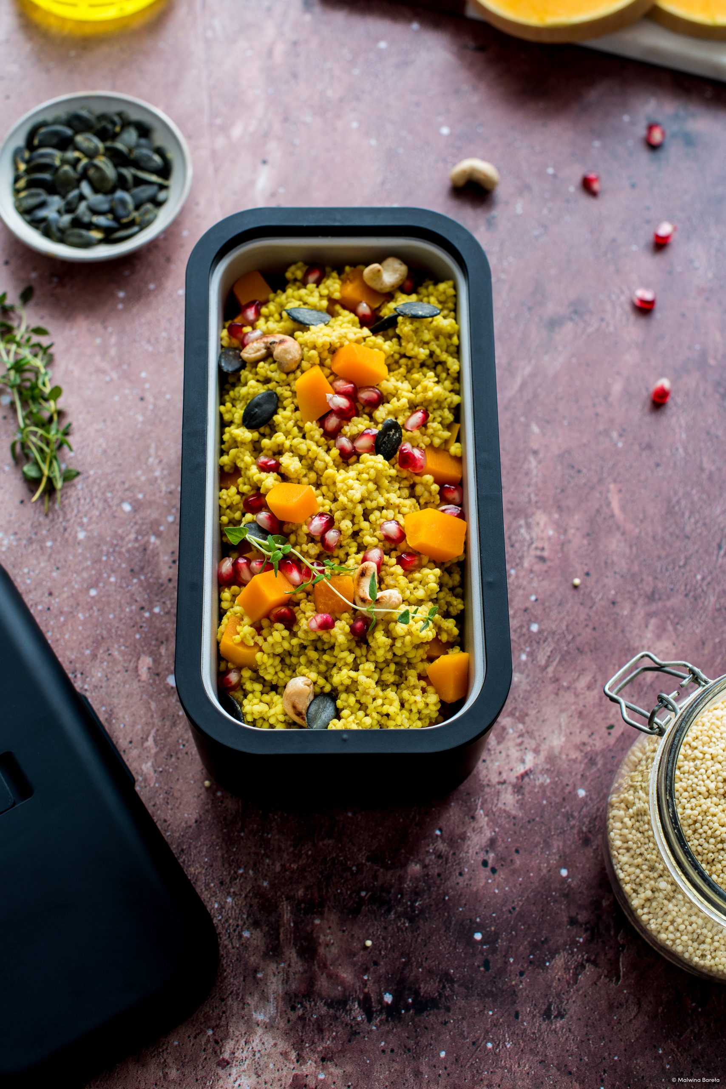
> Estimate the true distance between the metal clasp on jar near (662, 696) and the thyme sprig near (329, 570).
126 millimeters
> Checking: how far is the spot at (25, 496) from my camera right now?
517 millimeters
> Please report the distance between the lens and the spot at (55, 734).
434 millimeters
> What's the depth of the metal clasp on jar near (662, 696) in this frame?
428 millimeters
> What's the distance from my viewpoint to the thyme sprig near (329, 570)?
417 millimeters
